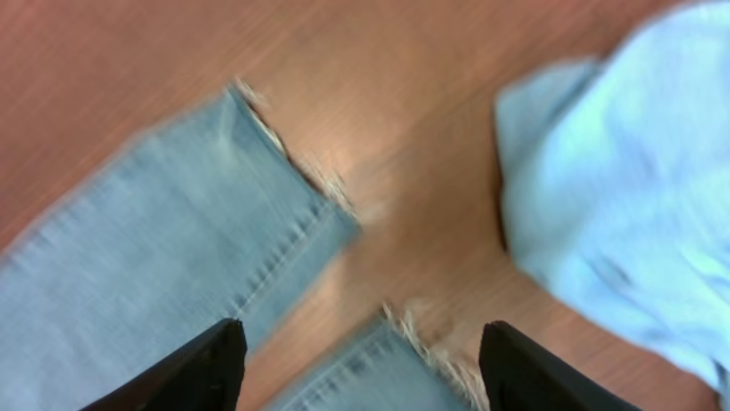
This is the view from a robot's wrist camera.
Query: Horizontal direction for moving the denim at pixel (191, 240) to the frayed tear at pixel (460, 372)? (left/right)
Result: right
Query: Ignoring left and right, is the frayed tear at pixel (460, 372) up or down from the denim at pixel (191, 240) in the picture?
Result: down
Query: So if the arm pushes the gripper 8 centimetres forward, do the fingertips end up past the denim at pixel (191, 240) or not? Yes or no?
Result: No
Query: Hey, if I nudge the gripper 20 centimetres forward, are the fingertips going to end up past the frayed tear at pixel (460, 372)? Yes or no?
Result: Yes
